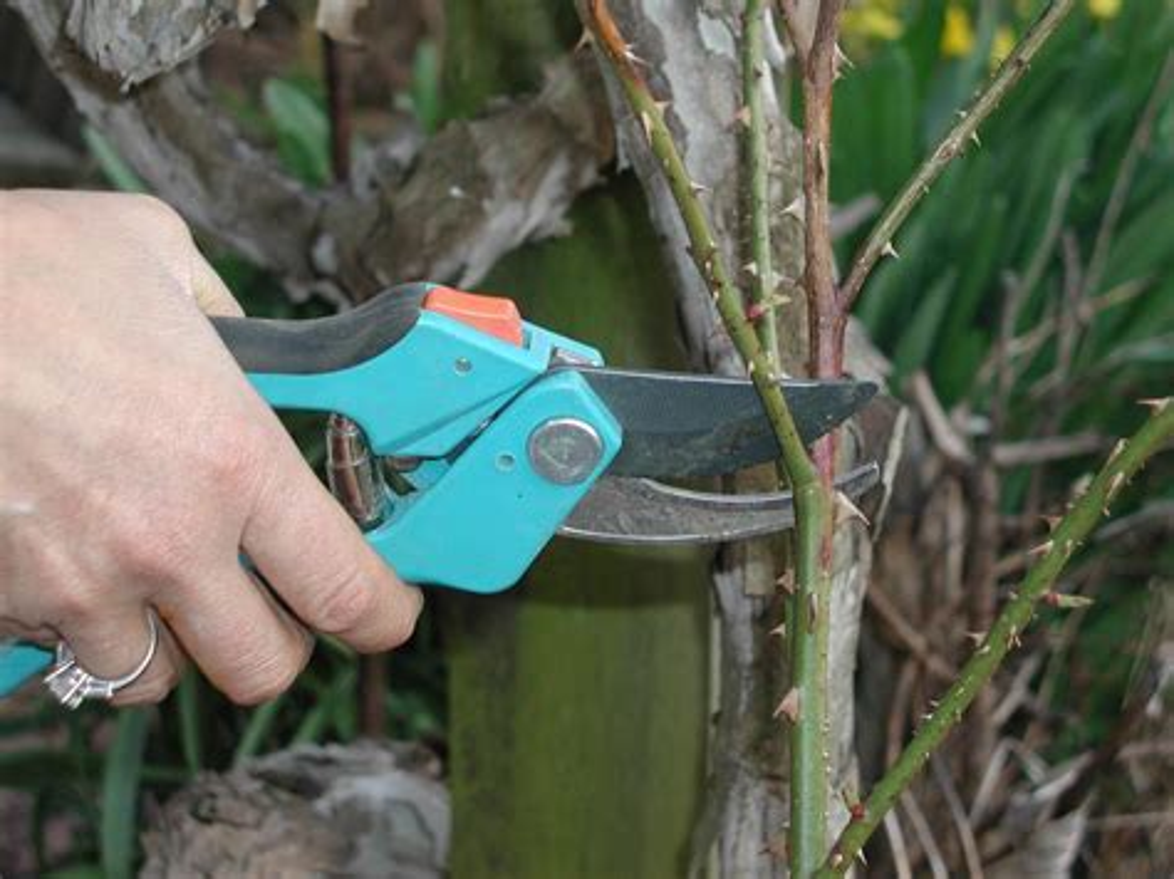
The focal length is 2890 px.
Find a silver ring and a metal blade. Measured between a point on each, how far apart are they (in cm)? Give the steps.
Silver ring: at (87, 682), depth ≈ 49.6 cm
Metal blade: at (687, 511), depth ≈ 51.4 cm
Gap across the image ≈ 10.8 cm
Depth gap = 51.4 − 49.6 = 1.8 cm
Distance = √(gap across the image² + depth gap²) = √(10.8² + 1.8²) = 10.9 cm
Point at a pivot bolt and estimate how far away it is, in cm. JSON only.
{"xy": [565, 451], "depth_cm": 49.2}
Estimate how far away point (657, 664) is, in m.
0.63
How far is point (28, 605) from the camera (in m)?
0.47
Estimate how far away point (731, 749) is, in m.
0.58
